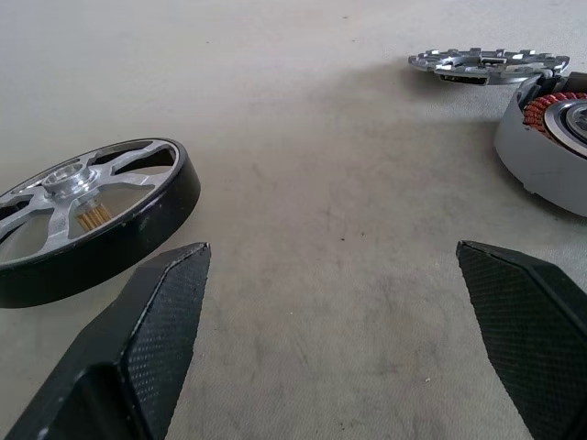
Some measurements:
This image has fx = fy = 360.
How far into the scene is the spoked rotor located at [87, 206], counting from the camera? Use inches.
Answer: 5.3
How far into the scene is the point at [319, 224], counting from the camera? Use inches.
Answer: 6.0
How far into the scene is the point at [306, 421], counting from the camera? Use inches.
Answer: 3.9
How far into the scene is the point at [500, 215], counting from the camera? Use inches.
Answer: 6.2
